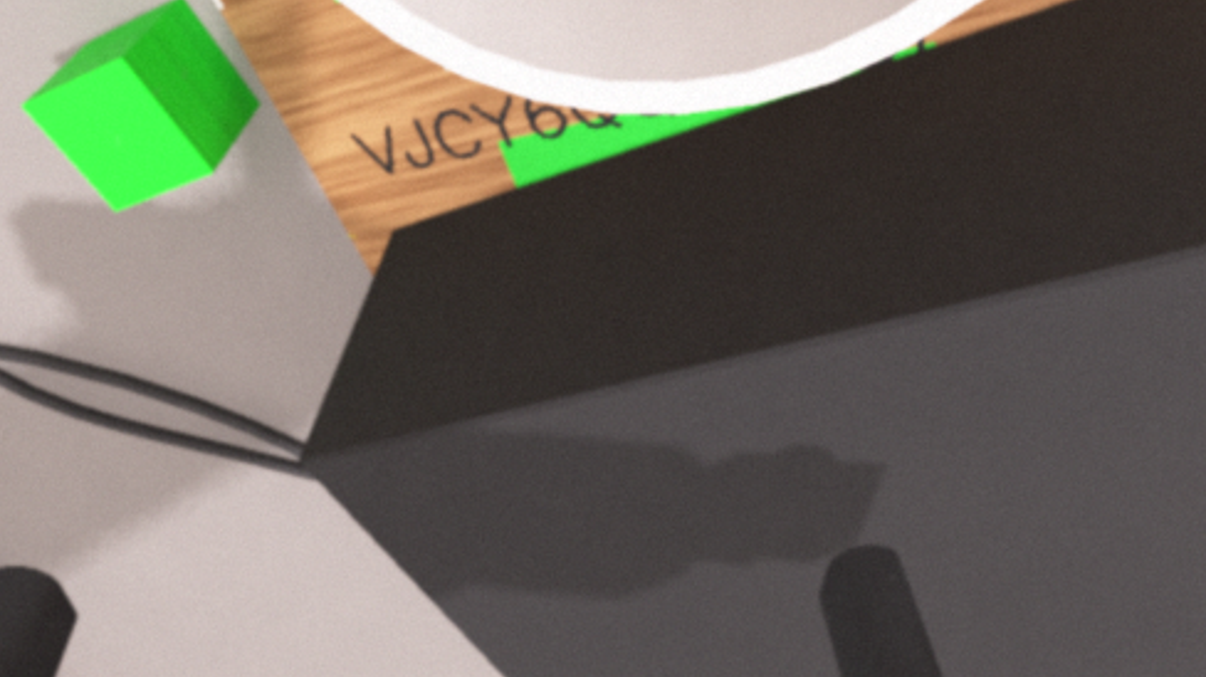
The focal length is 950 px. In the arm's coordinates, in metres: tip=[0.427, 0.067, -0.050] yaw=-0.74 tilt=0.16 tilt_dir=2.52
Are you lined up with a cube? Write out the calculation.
Cube: at (147, 105)
Going straight down, the gripper lands at: (485, 430)
Error right in the image ≈ -0.063 m
Error up in the image ≈ 0.026 m
Image right, in the arm's axes = (cos(yaw), sin(yaw)) = (cos(-0.74), sin(-0.74)) = (0.738, -0.674)
Image up, in the arm's axes = (-sin(yaw), cos(yaw)) = (0.674, 0.738)
Move = error right × image right + error up × image up = -0.063 × (0.738, -0.674) + 0.026 × (0.674, 0.738) = (-0.029, 0.062) m
New position = tip + move = (0.427, 0.067) + (-0.029, 0.062) = (0.398, 0.129) m
Length of the move = √((-0.029)² + 0.062²) = 0.068 m
Lined up (within 0.02 m)? 0.068 ≥ 0.02, so no
